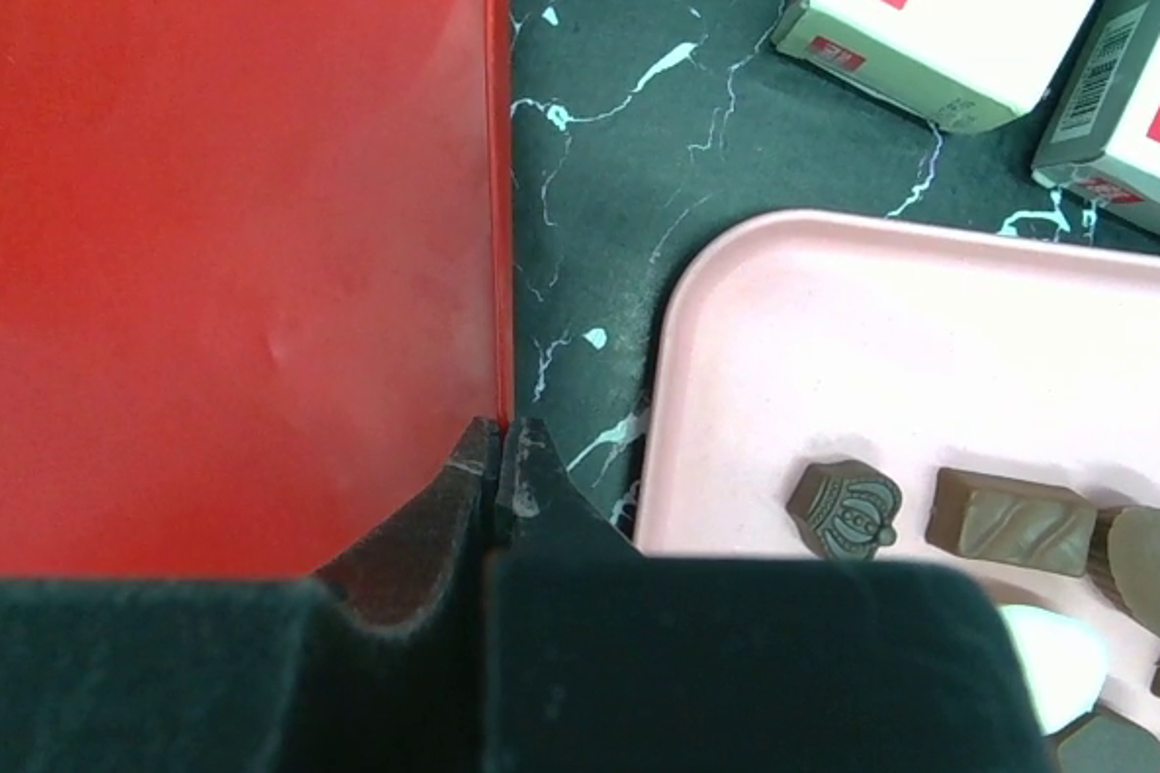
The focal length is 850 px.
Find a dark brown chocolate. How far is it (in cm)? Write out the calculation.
Pixel: (1006, 521)
Endpoints: (1004, 563), (1019, 480)
Span in pixels = sqrt((1019 - 1004)^2 + (563 - 480)^2) = 84 px
Actual span ≈ 2.1 cm
Depth = focal length * actual span / span in pixels = 850 * 2.1 / 84 = 21.2 cm
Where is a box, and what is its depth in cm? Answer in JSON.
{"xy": [936, 12], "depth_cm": 18.1}
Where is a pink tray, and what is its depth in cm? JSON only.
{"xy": [908, 347], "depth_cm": 21.8}
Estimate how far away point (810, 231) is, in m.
0.21
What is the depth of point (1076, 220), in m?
0.22
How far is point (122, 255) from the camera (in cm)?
20.8
